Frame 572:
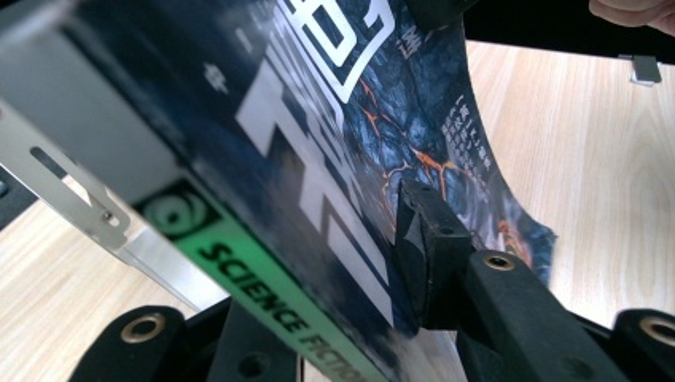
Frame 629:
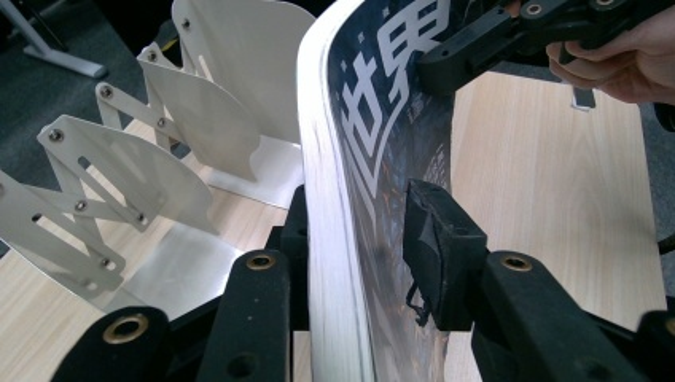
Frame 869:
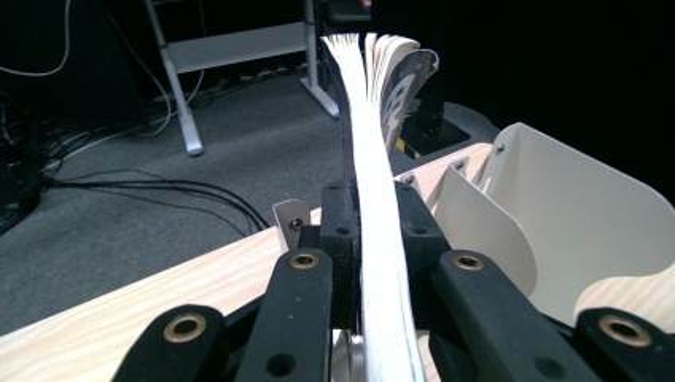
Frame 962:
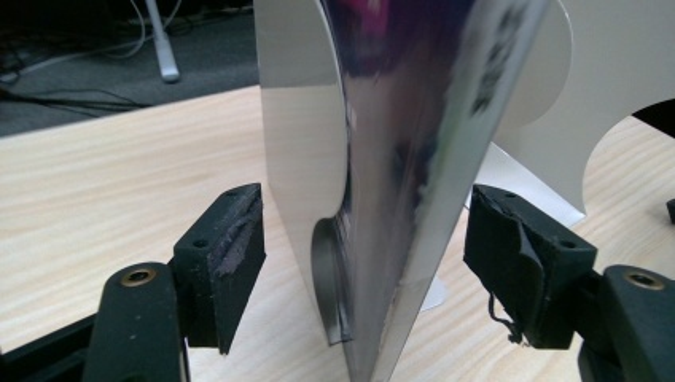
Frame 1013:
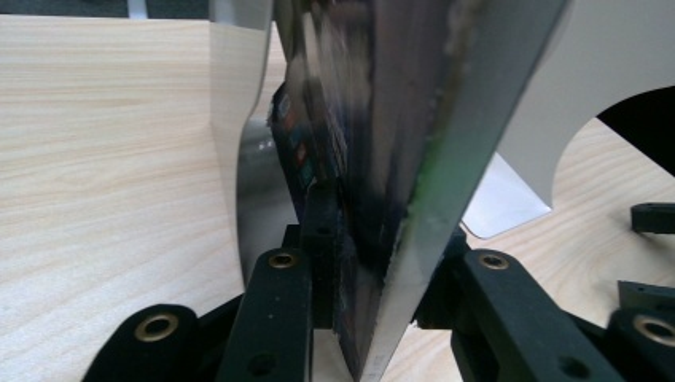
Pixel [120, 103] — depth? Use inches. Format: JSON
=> {"answer_in": 9.0}
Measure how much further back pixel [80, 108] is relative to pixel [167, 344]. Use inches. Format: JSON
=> {"answer_in": 6.3}
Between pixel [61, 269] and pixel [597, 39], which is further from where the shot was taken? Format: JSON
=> {"answer": "pixel [597, 39]"}
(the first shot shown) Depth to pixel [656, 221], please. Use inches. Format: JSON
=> {"answer_in": 10.6}
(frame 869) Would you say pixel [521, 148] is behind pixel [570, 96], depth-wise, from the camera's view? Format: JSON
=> {"answer": false}
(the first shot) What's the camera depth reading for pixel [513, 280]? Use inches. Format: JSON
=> {"answer_in": 2.7}
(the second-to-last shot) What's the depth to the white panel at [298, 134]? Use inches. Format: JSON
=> {"answer_in": 6.0}
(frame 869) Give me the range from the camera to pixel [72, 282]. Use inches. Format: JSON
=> {"answer_in": 44.0}
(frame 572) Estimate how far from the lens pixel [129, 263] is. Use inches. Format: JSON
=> {"answer_in": 11.9}
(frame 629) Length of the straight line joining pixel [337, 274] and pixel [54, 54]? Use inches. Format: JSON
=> {"answer_in": 87.0}
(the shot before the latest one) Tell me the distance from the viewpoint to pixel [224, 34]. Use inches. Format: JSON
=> {"answer_in": 74.3}
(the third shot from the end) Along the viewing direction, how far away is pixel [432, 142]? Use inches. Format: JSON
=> {"answer_in": 60.3}
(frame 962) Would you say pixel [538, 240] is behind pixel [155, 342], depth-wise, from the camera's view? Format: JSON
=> {"answer": true}
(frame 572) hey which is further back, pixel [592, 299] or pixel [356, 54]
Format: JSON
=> {"answer": "pixel [592, 299]"}
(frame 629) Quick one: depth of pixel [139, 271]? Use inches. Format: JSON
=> {"answer_in": 13.3}
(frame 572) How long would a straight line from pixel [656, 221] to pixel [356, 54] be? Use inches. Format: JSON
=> {"answer_in": 11.5}
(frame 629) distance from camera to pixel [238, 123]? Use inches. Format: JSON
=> {"answer_in": 11.1}
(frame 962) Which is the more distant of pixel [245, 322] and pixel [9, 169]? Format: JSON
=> {"answer": "pixel [9, 169]"}
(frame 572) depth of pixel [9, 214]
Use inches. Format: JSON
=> {"answer_in": 48.6}
